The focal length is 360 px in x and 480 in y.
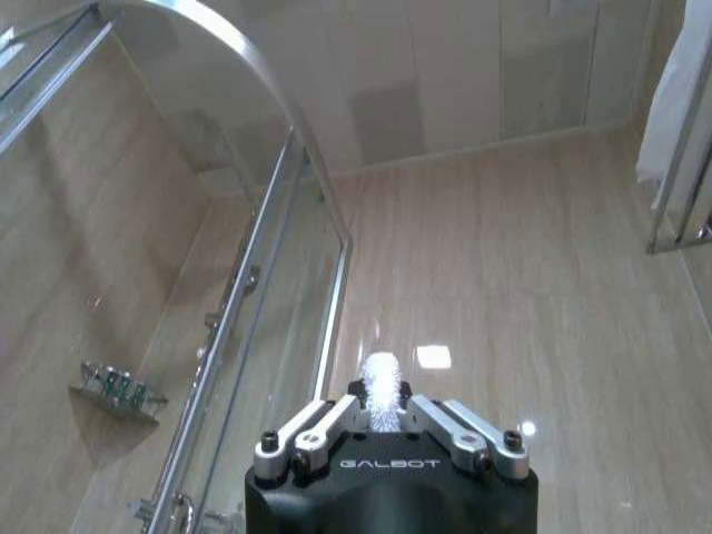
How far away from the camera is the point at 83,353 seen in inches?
51.69

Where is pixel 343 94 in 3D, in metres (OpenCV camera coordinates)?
(-0.074, -0.562, 1.531)

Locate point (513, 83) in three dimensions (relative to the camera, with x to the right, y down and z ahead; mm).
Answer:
(590, -541, 1391)

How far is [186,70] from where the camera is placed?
1.532 metres

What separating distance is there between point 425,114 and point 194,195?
3.932 ft

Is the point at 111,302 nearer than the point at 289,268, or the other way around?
the point at 289,268

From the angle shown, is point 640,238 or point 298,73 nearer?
point 640,238

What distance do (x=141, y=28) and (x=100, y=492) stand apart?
1.335 meters

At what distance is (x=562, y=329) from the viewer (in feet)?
3.545

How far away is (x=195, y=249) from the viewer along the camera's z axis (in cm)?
180.5

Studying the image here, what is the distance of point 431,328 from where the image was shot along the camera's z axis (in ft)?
3.980

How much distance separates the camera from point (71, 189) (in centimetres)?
131.2

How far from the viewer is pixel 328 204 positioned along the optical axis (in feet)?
4.501

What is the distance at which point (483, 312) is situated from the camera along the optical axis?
3.885 feet

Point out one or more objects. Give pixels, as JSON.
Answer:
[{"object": "towel", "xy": [381, 384]}]

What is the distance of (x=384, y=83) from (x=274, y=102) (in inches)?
19.74

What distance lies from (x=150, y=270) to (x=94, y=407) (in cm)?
46.9
